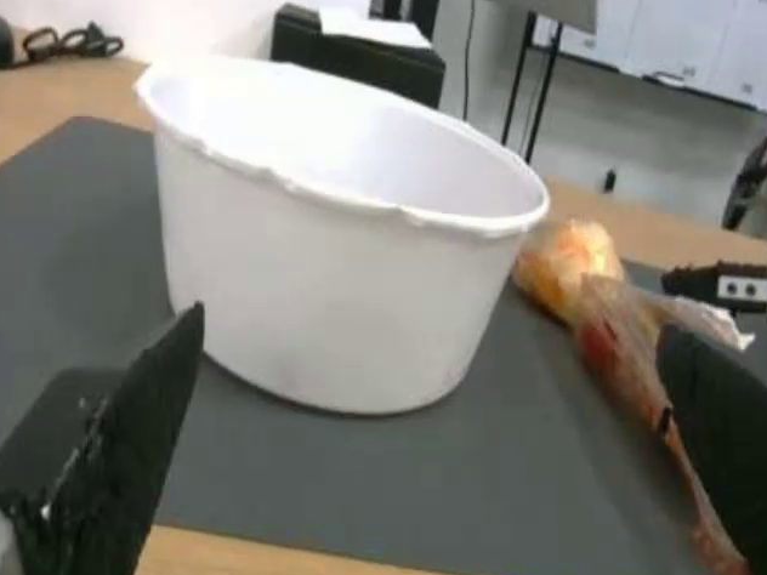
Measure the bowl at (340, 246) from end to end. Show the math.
Physical span ≈ 18.1 cm
Opposite edges: (156, 176), (495, 306)
Apparent span = √((495 − 156)² + (306 − 176)²) = 363 px
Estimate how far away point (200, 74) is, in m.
0.382
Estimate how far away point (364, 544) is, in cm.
25.1
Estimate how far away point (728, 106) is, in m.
2.846
